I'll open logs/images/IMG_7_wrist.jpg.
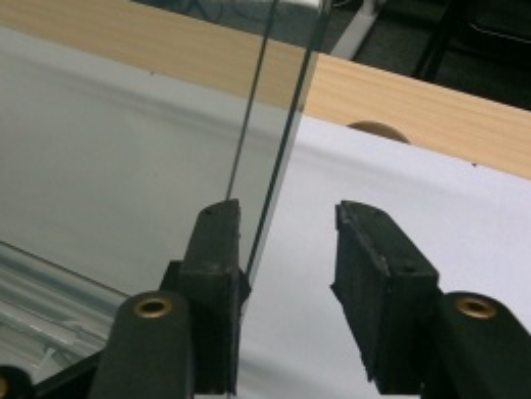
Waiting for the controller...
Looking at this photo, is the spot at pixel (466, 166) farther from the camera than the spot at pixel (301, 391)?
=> yes
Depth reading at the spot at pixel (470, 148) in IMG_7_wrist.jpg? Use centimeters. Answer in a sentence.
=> The spot at pixel (470, 148) in IMG_7_wrist.jpg sits about 29.4 centimeters away.
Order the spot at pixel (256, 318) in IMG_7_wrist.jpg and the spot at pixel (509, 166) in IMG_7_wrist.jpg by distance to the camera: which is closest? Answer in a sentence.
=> That's the spot at pixel (256, 318) in IMG_7_wrist.jpg.
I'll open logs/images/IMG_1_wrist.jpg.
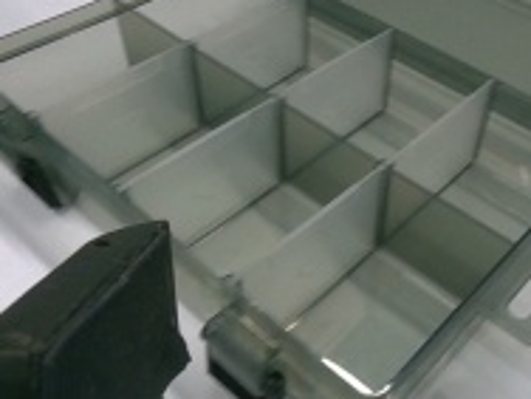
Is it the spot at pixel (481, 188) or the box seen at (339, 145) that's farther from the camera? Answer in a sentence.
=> I think the spot at pixel (481, 188).
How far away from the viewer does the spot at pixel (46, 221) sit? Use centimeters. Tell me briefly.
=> Depth: 24.0 centimeters.
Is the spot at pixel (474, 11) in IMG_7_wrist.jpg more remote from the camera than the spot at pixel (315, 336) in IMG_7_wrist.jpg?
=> yes
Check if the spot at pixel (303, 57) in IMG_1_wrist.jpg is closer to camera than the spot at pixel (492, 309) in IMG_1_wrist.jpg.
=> no
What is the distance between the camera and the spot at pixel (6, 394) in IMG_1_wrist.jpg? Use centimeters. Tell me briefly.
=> About 6.5 centimeters from the camera.
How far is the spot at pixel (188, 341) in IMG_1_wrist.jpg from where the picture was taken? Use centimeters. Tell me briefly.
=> Close to 20.0 centimeters.
